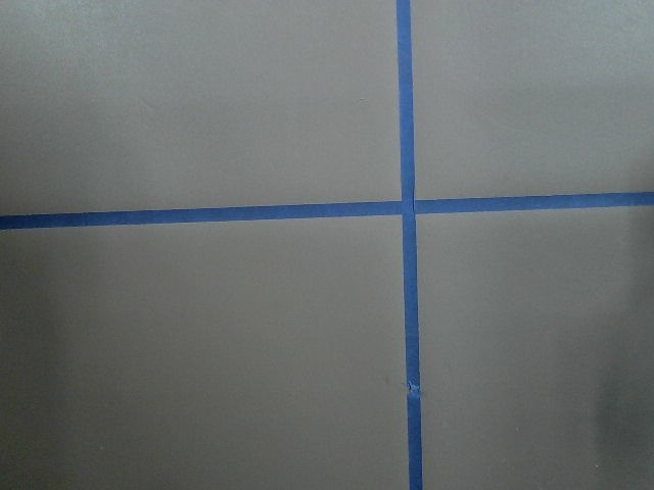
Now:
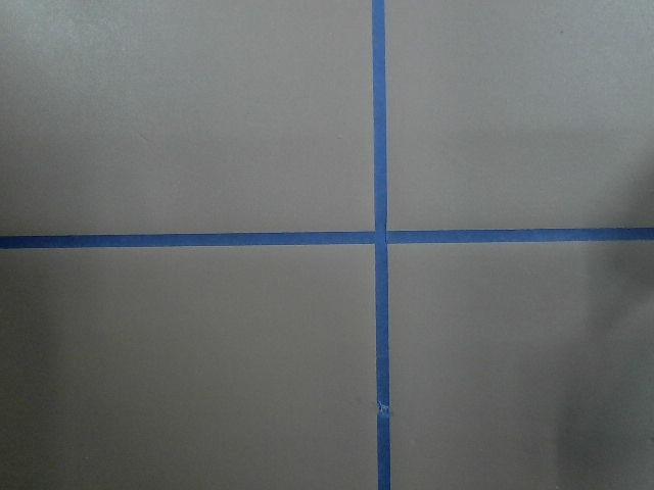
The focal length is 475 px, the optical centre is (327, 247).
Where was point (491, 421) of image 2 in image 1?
[527, 399]
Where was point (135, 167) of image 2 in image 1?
[140, 138]
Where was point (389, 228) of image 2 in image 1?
[417, 197]
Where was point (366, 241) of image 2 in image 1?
[392, 212]
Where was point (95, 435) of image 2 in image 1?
[108, 424]
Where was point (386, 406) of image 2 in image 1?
[417, 386]
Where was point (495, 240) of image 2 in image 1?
[531, 207]
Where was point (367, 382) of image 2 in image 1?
[396, 362]
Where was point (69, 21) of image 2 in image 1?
out of view
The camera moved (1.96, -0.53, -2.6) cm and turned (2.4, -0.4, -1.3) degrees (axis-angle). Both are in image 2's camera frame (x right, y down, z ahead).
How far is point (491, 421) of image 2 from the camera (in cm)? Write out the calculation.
Same point in image 1: (527, 399)
Lens distortion: small
Without the rotation = (527, 399) rotated by (-2.4, 0.4, 1.3) degrees = (530, 426)
Parallax in x = 530 − 491 = 39 px
Pixels from centre = 530 − 327 = 203 px
Depth = (focal length × move right − pixels from centre × move ahead) ÷ parallax = (475 × 1.96 − 203 × (-2.6)) ÷ 39 = (931 − (-527.8)) ÷ 39 = 1458.8 ÷ 39 = 37.4 cm
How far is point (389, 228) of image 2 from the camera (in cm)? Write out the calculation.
Same point in image 1: (417, 197)
Lens distortion: small
Without the rotation = (417, 197) rotated by (-2.4, 0.4, 1.3) degrees = (421, 219)
Parallax in x = 421 − 389 = 32 px
Pixels from centre = 421 − 327 = 94 px
Depth = (focal length × move right − pixels from centre × move ahead) ÷ parallax = (475 × 1.96 − 94 × (-2.6)) ÷ 32 = (931 − (-244.4)) ÷ 32 = 1175.4 ÷ 32 = 36.7 cm
